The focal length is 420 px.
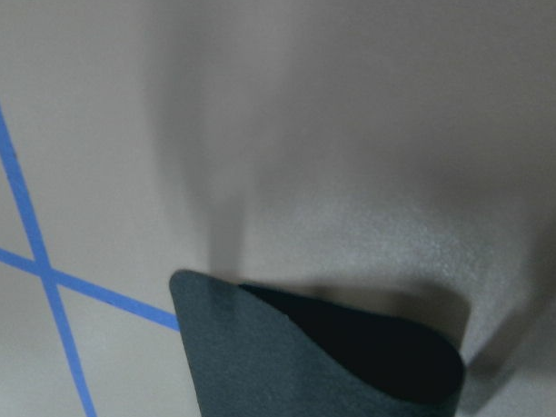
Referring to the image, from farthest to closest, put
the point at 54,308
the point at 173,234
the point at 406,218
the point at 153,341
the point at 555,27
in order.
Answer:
the point at 54,308 → the point at 153,341 → the point at 173,234 → the point at 406,218 → the point at 555,27

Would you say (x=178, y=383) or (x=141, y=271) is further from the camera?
(x=178, y=383)

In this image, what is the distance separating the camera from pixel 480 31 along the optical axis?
3.40 inches

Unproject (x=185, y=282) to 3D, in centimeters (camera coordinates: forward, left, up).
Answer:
(16.3, 3.6, -2.9)

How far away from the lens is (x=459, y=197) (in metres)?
0.106

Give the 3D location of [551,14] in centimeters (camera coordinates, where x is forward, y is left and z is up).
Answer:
(8.0, -5.3, 3.8)

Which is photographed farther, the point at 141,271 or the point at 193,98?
the point at 141,271

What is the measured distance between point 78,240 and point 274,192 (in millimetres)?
101

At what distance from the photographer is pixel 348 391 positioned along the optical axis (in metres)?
0.134

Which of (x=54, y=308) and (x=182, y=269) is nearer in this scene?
(x=182, y=269)

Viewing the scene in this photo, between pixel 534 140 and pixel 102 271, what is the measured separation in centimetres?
16.8

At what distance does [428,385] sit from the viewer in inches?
4.79

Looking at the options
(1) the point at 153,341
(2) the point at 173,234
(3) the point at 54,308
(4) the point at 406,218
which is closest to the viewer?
(4) the point at 406,218

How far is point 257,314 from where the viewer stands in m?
0.150

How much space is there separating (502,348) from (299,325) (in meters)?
0.062

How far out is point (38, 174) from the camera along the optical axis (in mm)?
166

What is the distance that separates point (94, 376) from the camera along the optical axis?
0.242 metres

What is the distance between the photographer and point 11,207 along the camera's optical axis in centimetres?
18.5

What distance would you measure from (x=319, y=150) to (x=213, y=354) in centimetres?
10.4

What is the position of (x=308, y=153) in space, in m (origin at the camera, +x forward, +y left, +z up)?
(0.116, -0.008, 0.015)

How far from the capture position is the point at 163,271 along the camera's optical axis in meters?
0.168

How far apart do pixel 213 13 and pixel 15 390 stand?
1.051 ft

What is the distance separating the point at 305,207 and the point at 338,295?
0.034 meters
